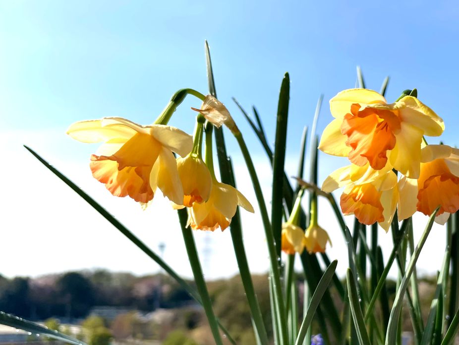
Guess the length of the cluster of daffodils @ (159, 167). Answer in metres. around 0.126 meters
Give me a length estimate for the pale yellow petal @ (98, 131). Answer in metres. around 0.044 meters
Any idea how far the pale yellow petal @ (98, 131) is from the curved stem @ (175, 103)? Answer in metres. around 0.051 meters
How far is the curved stem @ (175, 103) from me, looking through this camera? Answer in metres. around 0.392 meters
